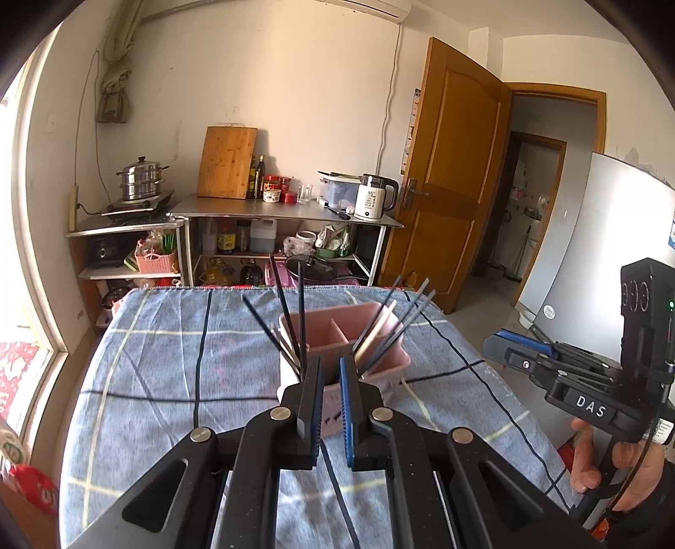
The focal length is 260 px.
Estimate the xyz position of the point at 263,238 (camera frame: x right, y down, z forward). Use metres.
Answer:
(-0.429, -0.346, 1.509)

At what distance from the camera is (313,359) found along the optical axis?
0.389 feet

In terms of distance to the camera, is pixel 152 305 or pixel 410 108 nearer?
pixel 152 305

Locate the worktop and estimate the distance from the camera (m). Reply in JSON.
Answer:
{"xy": [169, 358], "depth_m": 0.363}

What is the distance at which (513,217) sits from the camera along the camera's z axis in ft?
9.486

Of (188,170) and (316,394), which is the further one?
(188,170)

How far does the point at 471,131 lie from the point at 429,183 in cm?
50.7

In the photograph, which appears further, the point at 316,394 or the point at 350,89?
the point at 350,89

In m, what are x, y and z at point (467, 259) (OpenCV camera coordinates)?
(1.026, -0.278, 1.803)

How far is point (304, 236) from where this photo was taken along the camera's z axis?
1676mm

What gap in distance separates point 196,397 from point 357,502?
26.1 cm

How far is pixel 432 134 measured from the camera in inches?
48.09

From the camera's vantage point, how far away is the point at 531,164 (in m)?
2.394

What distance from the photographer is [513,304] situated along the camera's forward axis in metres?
2.525

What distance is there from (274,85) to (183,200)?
0.878 m

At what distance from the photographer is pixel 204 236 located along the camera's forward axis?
53.99 inches

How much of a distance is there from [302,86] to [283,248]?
1072mm

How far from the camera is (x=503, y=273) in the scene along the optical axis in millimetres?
3227
